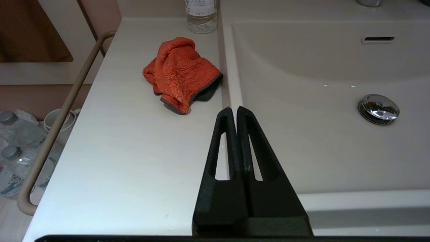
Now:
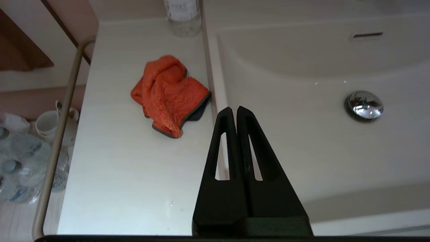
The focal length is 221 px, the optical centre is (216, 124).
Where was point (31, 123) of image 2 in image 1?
[39, 122]
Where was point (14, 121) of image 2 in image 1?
[24, 115]
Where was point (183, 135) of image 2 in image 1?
[191, 113]
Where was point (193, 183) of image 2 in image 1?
[197, 157]
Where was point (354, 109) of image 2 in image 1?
[370, 111]
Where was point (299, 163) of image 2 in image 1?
[311, 155]
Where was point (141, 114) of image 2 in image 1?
[151, 92]
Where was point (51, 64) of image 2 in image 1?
[71, 58]
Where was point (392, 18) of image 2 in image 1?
[404, 23]
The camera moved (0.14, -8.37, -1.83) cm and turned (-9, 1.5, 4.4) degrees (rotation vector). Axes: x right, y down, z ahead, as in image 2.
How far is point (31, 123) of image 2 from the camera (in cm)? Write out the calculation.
Match in image 1: (39, 122)
Lens distortion: small
With the camera's turn undone = (39, 122) rotated by (9, -1.5, -4.4) degrees = (27, 101)
Shift in y = 101 - 123 = -22 px
Pixels from centre = 101 - 124 = -23 px
Depth = (focal length * move down - pixels from centre * move ahead) / shift = (221 * (-8.37) - (-23) * (-1.83)) / (-22) = (-1849.77 - 42.09) / (-22) = -1891.86 / (-22) = 86.0 cm
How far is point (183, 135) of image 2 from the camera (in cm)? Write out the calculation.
Match in image 1: (191, 113)
Lens distortion: small
With the camera's turn undone = (191, 113) rotated by (9, -1.5, -4.4) degrees = (182, 80)
Shift in y = 80 - 135 = -55 px
Pixels from centre = 80 - 124 = -44 px
Depth = (focal length * move down - pixels from centre * move ahead) / shift = (221 * (-8.37) - (-44) * (-1.83)) / (-55) = (-1849.77 - 80.52) / (-55) = -1930.29 / (-55) = 35.1 cm
